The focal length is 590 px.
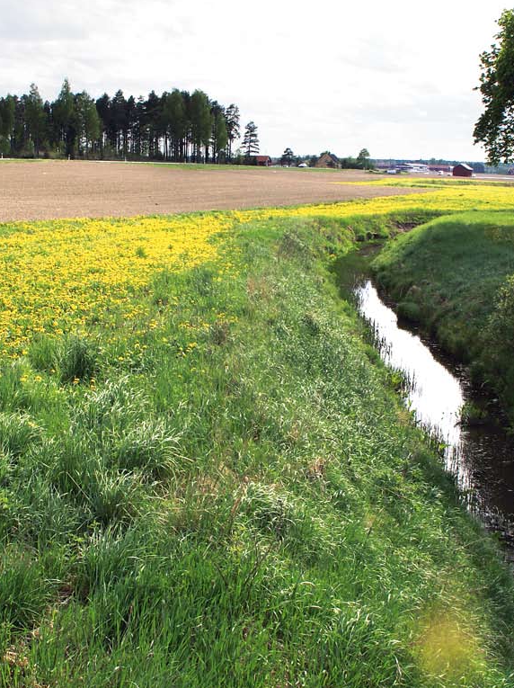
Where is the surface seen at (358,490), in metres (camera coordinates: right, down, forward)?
(1.19, 1.73, 6.84)

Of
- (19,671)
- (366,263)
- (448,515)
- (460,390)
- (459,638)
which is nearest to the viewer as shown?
(19,671)

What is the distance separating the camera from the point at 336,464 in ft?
23.4

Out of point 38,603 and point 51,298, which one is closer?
point 38,603

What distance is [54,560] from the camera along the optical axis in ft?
13.1

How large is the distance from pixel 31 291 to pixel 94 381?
5.34 m

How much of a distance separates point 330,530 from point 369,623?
1.38m

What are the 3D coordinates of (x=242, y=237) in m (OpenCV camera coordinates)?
(-0.60, -4.38, 24.29)

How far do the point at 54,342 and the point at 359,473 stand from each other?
4.56 m

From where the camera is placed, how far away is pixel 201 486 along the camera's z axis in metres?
5.25

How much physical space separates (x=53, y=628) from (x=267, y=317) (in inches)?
365

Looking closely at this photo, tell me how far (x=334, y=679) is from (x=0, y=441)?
3.47 m

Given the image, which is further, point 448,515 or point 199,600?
point 448,515

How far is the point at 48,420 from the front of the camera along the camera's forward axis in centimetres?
592

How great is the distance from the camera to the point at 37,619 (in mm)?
3544

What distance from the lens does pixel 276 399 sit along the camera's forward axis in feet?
26.9

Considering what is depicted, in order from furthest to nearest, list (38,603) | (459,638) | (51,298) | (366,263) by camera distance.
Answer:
(366,263) > (51,298) > (459,638) > (38,603)

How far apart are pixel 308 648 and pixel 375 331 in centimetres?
1453

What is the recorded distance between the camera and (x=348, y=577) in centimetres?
477

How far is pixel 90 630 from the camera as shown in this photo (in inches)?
135

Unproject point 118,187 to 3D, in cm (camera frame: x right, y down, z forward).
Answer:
(-1351, -1525, 5800)

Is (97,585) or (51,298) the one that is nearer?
(97,585)

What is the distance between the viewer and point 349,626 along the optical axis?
13.2ft
